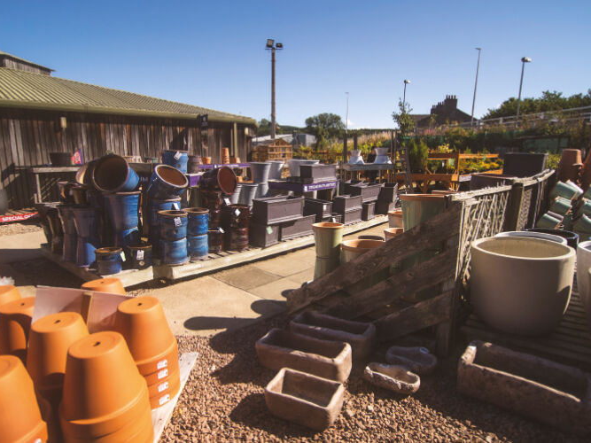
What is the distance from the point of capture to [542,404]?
2.21m

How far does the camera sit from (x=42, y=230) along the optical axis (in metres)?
8.34

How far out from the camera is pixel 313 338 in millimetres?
2983

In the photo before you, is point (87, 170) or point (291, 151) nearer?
point (87, 170)

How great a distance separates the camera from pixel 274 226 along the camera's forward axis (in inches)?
248

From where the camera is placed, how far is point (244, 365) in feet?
9.78

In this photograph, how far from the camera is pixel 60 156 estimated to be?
9.46 metres

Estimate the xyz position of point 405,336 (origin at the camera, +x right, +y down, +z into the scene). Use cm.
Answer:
(97, 101, 319)

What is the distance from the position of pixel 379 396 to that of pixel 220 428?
1.13 metres

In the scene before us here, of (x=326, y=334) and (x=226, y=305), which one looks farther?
(x=226, y=305)

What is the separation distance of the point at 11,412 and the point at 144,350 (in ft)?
2.41

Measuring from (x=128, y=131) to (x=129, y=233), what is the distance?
879 cm

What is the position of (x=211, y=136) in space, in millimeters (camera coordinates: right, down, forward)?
(-3531, -3575, 14709)

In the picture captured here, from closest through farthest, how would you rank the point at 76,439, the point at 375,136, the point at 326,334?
1. the point at 76,439
2. the point at 326,334
3. the point at 375,136

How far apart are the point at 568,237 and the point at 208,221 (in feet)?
15.1

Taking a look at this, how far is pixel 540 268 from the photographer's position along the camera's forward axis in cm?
261

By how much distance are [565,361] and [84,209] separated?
5244 millimetres

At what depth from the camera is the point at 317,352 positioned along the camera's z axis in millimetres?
2938

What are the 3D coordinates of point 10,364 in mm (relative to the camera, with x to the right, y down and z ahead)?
(-1224, 613, 1468)

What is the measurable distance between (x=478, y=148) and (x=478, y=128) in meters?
3.60

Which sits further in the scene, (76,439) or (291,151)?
(291,151)

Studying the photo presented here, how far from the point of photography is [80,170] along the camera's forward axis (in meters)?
4.96

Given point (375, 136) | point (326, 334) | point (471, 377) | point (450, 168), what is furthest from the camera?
point (375, 136)
